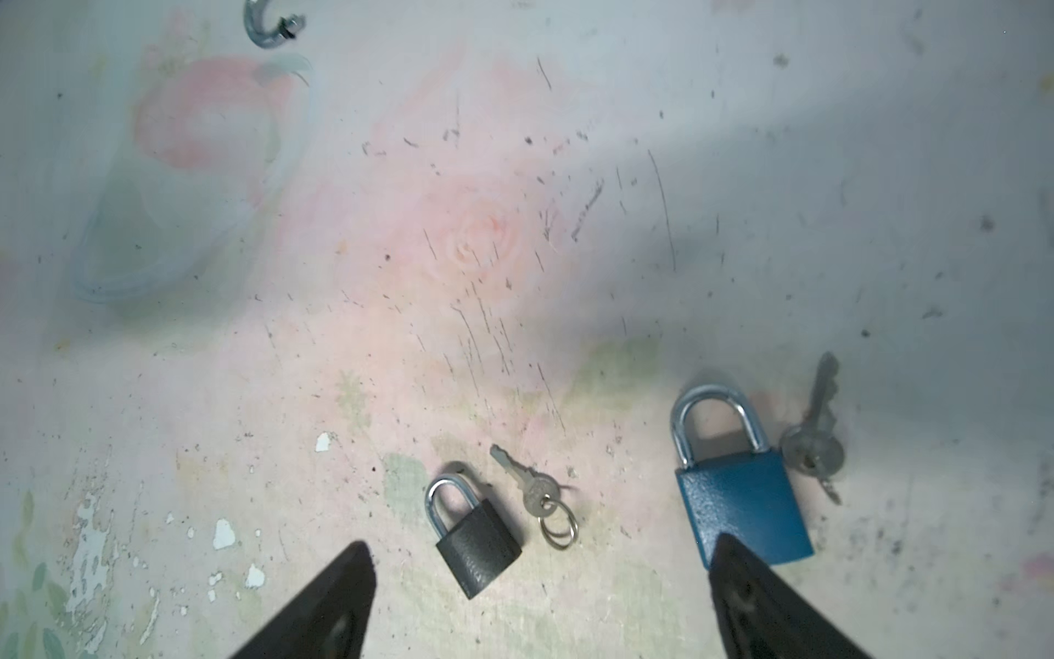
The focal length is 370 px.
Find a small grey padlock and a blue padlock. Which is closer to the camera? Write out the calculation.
Small grey padlock: pixel (477, 547), depth ≈ 16.9 cm
Blue padlock: pixel (737, 492), depth ≈ 13.6 cm
Depths: 13.6 < 16.9
Closer: blue padlock
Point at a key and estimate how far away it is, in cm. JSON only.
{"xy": [539, 488], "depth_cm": 16.9}
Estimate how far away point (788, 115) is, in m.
0.149
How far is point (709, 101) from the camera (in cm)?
15.8
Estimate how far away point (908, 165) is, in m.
0.136
